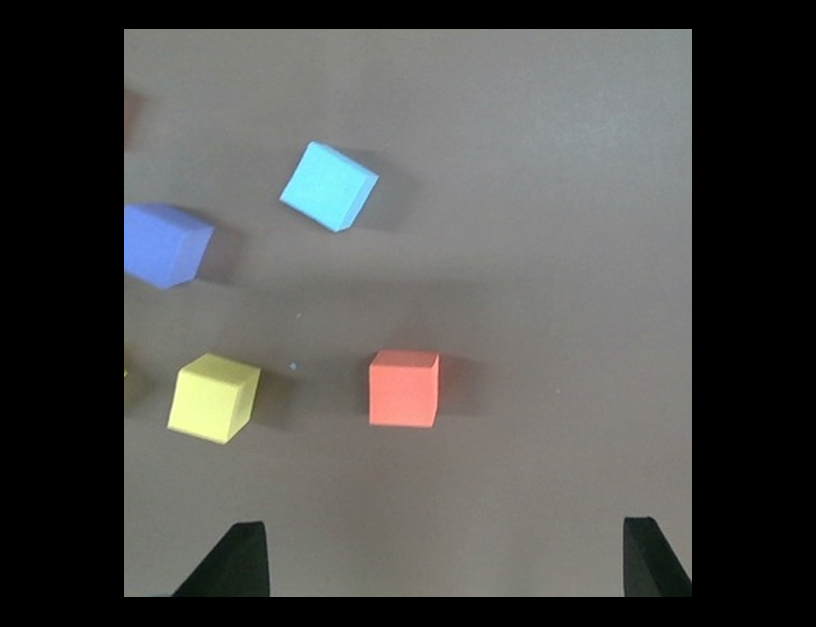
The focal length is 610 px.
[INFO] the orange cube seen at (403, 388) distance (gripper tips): 43.0 cm
